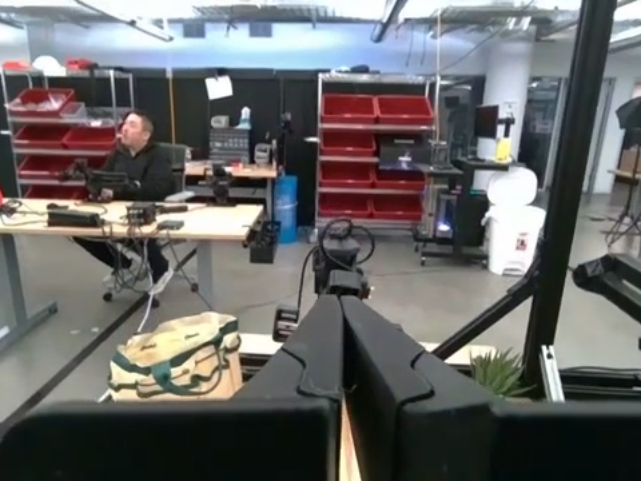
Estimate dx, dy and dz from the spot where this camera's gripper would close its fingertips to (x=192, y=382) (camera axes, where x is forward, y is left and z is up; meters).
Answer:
(0.526, 0.196, -0.193)

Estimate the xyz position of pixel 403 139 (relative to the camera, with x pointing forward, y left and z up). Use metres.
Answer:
(4.701, -0.892, 1.083)

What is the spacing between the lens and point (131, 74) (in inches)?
191.18

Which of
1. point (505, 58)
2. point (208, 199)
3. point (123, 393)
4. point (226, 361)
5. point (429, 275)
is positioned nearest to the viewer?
point (123, 393)

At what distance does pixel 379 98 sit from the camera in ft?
15.52

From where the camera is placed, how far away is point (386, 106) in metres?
4.72

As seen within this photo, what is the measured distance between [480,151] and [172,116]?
3374 mm

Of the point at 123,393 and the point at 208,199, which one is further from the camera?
the point at 208,199

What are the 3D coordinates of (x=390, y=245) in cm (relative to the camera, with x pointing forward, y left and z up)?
(479.6, -76.5, -5.2)

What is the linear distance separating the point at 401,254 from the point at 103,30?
14.071 feet

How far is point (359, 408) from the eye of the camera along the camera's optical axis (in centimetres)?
8.2

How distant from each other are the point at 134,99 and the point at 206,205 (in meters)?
2.93

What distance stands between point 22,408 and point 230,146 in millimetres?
3601

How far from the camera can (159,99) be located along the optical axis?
16.201 feet

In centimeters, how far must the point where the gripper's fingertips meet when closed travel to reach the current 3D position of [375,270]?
394.9

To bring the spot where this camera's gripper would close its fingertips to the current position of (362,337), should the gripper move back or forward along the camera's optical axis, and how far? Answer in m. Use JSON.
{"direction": "back", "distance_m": 0.028}

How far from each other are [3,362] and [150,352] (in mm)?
2328

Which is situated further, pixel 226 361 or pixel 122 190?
pixel 122 190

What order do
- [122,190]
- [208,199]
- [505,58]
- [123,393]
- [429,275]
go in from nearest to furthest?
[123,393] < [122,190] < [208,199] < [429,275] < [505,58]

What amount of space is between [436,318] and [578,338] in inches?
35.06

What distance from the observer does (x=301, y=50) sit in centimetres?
504.1

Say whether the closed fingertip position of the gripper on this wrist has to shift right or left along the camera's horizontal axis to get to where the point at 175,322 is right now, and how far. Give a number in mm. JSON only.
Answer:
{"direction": "left", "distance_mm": 259}

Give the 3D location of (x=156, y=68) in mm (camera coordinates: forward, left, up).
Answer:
(4917, 1895, 1986)

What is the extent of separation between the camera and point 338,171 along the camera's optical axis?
15.601 feet

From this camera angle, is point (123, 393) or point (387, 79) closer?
point (123, 393)

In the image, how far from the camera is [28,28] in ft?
15.97

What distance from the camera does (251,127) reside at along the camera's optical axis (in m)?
4.97
